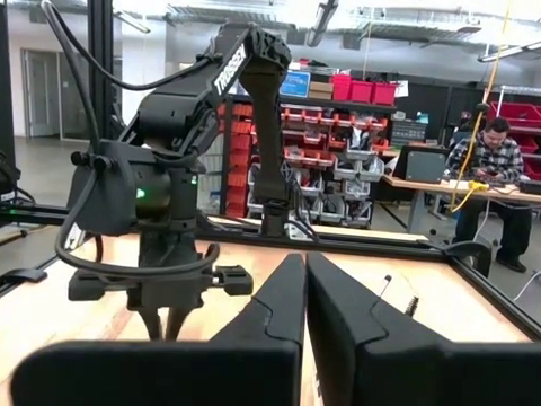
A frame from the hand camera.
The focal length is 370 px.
Operator: Judging by depth only, is the surface at column 257, row 123 nearer to the viewer than the desk at column 517, row 194? Reply YES or NO.
Robot: YES
Operator: For the log: distance between the desk at column 517, row 194 and the surface at column 490, row 176? Round it. Spell it out.
Robot: One foot
Operator: how far the surface at column 180, row 157 from the surface at column 257, row 123
Round it. Spell it out.
Robot: One foot
Operator: Is the surface at column 490, row 176 nearer the camera than the surface at column 180, row 157, or is it the reverse?
Robot: The surface at column 180, row 157
Operator: Check if the surface at column 462, row 107 is closer to camera than the surface at column 387, row 389. Reply YES or NO.
Robot: NO
Operator: How far does the camera sit from the surface at column 514, row 74? Round it. Spell it out.
Robot: Fifteen feet
Operator: What's the distance to the surface at column 272, row 93 from the camera position? Round it. Spell it out.
Robot: Two feet
